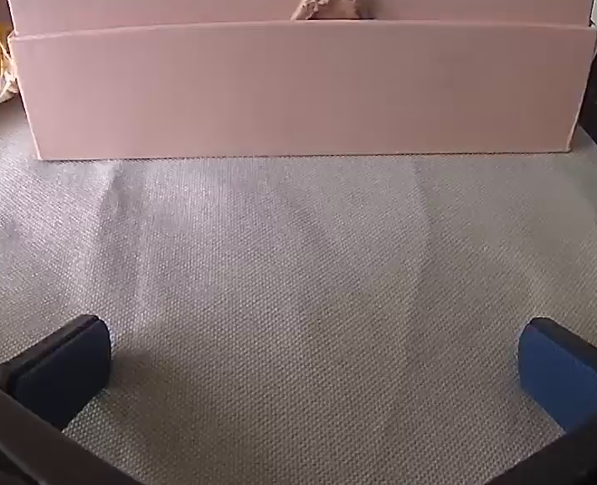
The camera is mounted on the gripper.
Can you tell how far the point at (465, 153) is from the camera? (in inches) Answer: 8.2
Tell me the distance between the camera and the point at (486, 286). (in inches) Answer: 6.5
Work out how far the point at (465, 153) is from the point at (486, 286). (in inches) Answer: 2.4
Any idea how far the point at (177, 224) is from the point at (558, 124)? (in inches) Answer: 5.2
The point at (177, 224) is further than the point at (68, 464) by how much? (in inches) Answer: 4.8
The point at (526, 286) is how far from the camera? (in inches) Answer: 6.5
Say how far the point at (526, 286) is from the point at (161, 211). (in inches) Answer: 4.4
